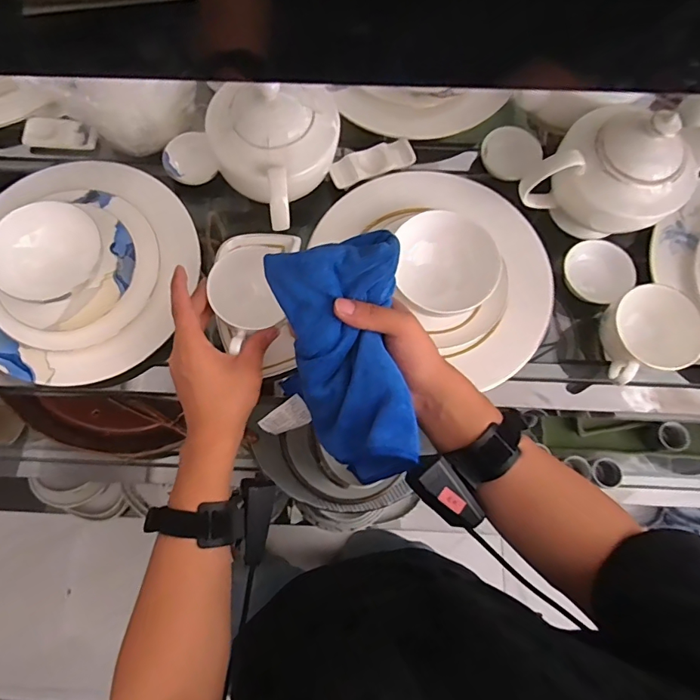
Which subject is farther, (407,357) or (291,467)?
(291,467)

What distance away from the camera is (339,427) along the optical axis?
1.214ft

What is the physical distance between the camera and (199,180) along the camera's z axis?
539mm

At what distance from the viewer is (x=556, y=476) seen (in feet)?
1.26

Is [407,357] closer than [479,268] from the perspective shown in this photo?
Yes

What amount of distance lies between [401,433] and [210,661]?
22.6 centimetres

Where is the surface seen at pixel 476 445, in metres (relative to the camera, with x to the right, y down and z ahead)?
(0.100, 0.079, 0.385)

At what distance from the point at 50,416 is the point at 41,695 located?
1133mm

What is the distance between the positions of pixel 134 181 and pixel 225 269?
0.18 meters

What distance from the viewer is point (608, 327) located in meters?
0.50

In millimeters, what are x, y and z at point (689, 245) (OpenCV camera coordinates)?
(374, -115, 569)

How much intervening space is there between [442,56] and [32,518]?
65.44 inches

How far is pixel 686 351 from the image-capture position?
50.8 cm

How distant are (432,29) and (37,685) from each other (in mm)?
1830

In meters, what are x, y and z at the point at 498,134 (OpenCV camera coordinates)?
(0.168, -0.249, 0.575)

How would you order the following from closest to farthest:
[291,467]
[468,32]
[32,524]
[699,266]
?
1. [468,32]
2. [699,266]
3. [291,467]
4. [32,524]

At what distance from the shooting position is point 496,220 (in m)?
0.54

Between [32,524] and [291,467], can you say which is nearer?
[291,467]

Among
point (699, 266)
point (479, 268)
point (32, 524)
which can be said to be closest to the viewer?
point (479, 268)

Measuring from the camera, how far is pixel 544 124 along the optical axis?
0.57 meters

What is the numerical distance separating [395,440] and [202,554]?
0.19 meters

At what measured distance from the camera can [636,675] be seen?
0.26 metres

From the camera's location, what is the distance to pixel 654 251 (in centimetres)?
56.4
